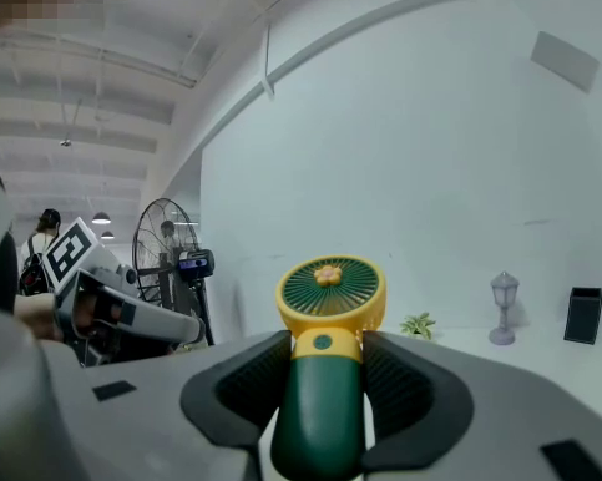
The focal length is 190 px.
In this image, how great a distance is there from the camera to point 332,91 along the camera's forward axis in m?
0.703

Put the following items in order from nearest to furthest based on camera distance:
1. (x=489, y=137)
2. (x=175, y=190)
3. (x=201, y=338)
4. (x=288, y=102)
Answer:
(x=201, y=338), (x=489, y=137), (x=288, y=102), (x=175, y=190)

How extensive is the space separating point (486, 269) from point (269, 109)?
4.157 ft

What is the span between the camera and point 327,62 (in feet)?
2.347

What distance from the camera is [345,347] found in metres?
0.095

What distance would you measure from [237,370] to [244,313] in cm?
119.4

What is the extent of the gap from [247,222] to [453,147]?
103.2cm

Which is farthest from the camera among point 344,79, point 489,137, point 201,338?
point 344,79

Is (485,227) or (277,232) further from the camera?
(277,232)

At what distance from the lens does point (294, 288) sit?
12.4 cm

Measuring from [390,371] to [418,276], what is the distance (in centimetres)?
55.7

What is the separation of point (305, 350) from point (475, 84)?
2.742ft

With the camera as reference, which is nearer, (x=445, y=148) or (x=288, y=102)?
(x=445, y=148)

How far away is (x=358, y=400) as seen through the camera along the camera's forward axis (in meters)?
0.076

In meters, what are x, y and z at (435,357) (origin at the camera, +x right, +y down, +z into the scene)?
(0.057, 0.053, 0.063)

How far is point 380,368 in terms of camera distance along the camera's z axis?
8.1 cm

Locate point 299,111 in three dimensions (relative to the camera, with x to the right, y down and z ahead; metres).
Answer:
(-0.023, -0.637, 0.824)

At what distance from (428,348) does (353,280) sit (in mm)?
59

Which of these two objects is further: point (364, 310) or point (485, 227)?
point (485, 227)

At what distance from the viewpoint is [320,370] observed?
8.7 cm

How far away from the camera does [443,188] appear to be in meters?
0.460

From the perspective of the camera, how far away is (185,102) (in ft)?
6.720

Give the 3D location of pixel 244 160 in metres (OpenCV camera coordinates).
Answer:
(-0.358, -0.494, 1.113)
